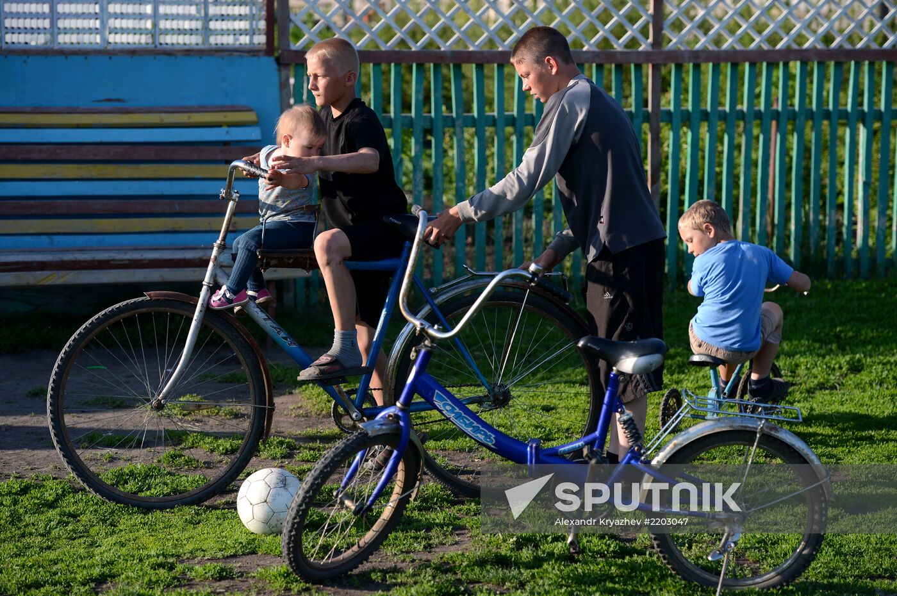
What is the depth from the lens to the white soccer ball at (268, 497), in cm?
794.5
